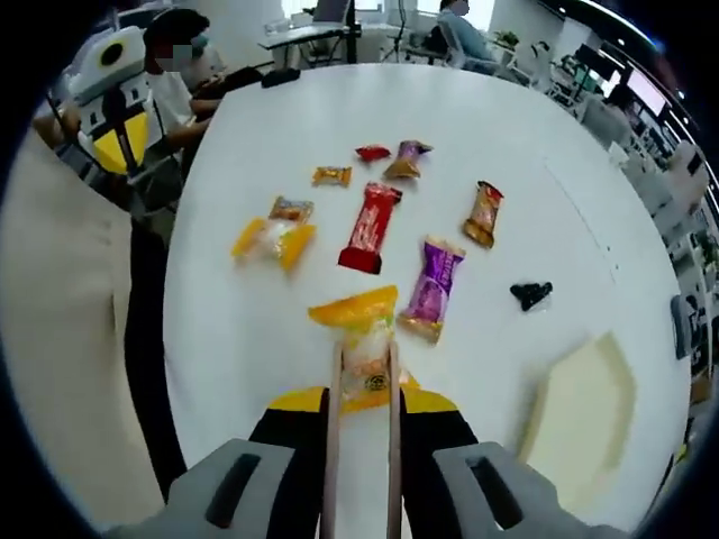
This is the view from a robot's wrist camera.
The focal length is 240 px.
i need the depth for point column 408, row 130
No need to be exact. 29 centimetres or so.
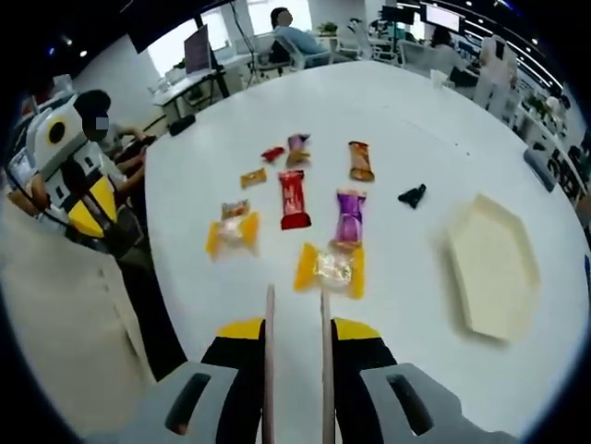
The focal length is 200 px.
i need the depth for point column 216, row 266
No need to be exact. 23 centimetres or so.
